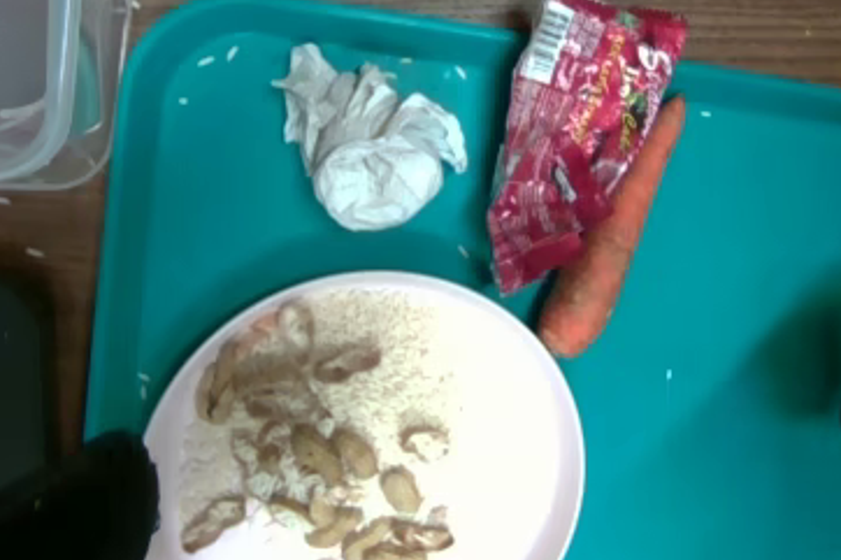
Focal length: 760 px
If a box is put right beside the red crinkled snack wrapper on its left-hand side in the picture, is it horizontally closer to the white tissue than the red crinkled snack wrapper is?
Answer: Yes
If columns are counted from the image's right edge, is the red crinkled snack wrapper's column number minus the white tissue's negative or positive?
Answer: Negative
